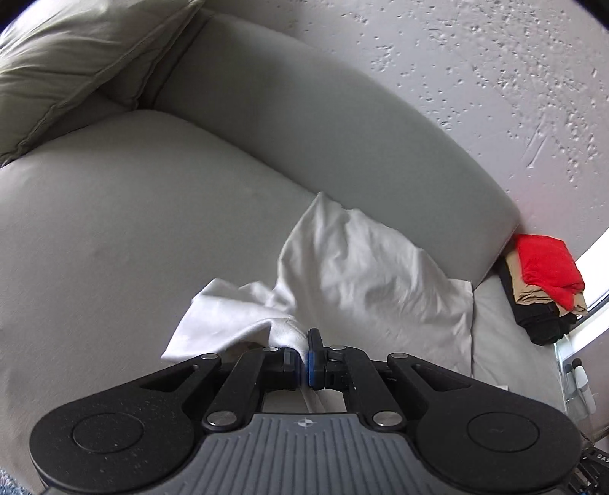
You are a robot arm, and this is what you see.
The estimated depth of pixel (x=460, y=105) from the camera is 536 millimeters.
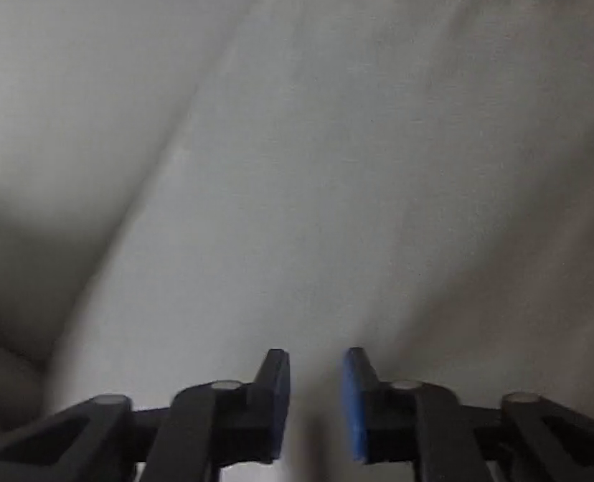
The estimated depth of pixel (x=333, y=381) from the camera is 184 millimeters.
